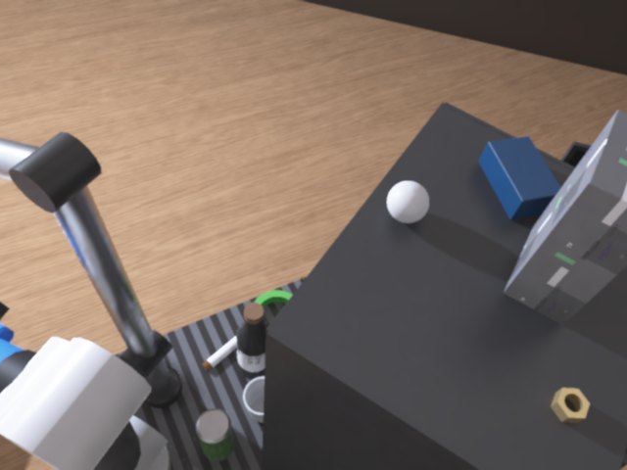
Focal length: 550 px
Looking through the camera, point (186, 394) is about 40.5 in away.
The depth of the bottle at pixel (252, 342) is 36.5 in.
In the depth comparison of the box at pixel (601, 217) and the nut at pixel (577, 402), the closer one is the box.
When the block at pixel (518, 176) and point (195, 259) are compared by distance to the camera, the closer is the block at pixel (518, 176).
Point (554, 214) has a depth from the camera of 18.8 in.
